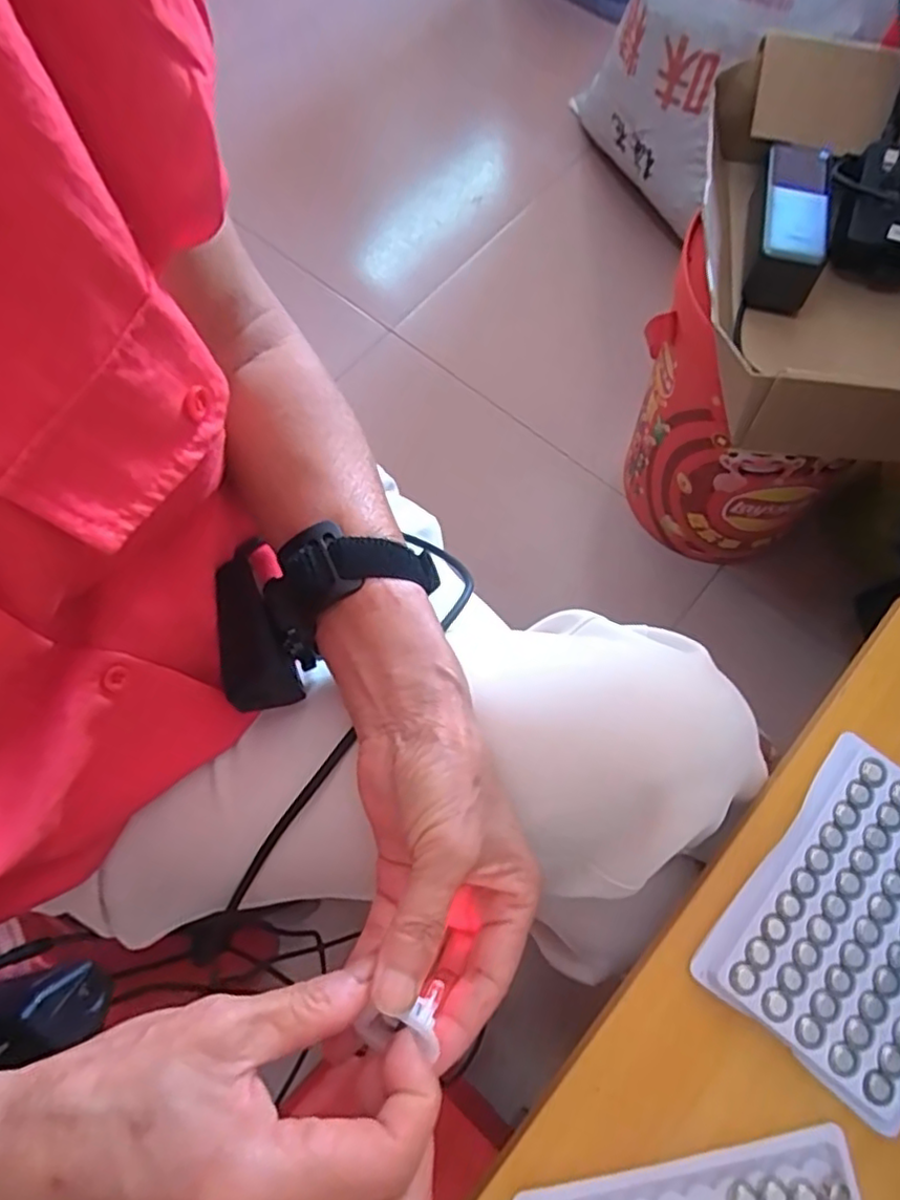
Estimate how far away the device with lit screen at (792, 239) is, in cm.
56.8
